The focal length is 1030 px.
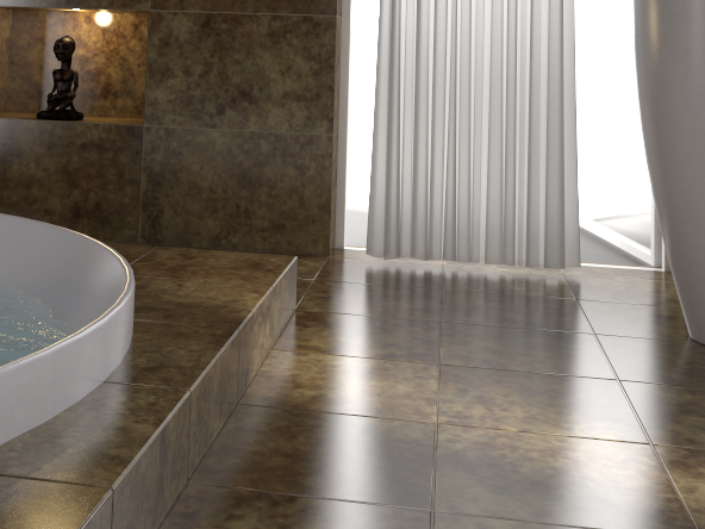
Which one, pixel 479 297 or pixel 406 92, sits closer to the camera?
pixel 479 297

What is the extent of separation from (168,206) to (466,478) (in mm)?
1787

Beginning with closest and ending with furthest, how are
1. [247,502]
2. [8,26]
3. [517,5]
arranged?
1. [247,502]
2. [517,5]
3. [8,26]

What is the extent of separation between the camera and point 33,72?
346 cm

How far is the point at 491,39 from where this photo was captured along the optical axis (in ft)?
9.74

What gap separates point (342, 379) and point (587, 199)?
7.07 feet

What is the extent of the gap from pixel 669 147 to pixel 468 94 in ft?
2.65

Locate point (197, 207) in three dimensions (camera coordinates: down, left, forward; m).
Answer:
(-0.16, 0.47, 3.19)

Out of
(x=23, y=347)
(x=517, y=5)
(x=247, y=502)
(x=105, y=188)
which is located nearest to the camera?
(x=247, y=502)

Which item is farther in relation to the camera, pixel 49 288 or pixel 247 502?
pixel 49 288

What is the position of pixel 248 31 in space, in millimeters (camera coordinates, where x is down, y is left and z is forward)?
(-685, 311, 3077)

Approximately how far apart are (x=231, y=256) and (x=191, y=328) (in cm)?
63

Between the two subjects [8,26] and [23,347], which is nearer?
[23,347]

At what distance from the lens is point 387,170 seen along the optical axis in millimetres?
3046

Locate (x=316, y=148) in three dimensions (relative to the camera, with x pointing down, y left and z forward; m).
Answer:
(-0.34, 0.11, 3.13)

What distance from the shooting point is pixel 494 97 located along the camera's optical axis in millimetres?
2989

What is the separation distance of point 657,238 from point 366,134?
8.23 ft

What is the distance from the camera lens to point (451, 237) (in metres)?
3.07

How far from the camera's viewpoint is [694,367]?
2256mm

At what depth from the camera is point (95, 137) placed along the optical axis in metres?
3.19

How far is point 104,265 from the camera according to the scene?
1.97 metres

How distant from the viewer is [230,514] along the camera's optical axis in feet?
4.80

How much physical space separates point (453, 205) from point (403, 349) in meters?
0.88
